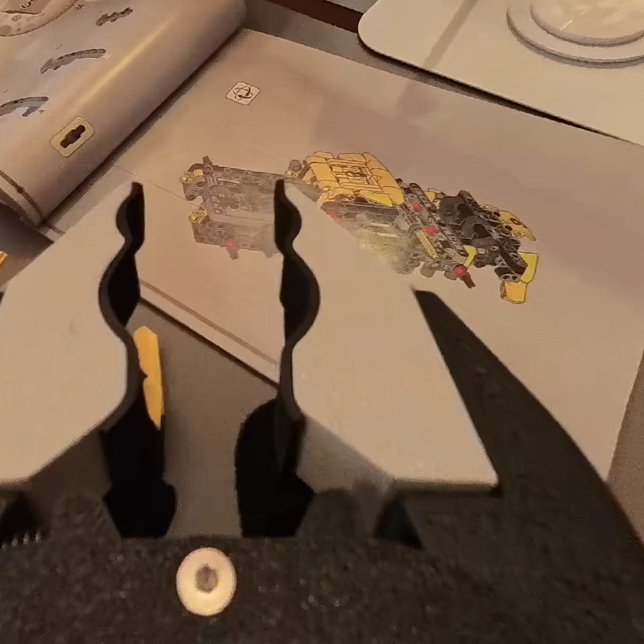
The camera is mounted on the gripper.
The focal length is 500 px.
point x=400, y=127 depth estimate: 26.9 cm
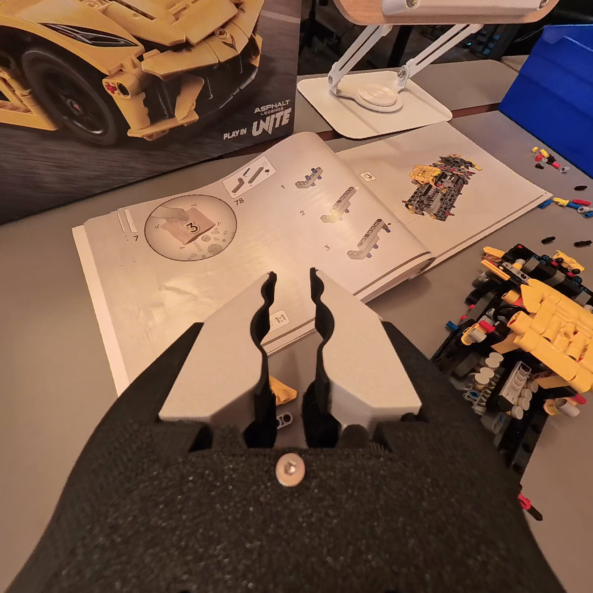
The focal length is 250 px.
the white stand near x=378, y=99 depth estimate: 38.7 cm
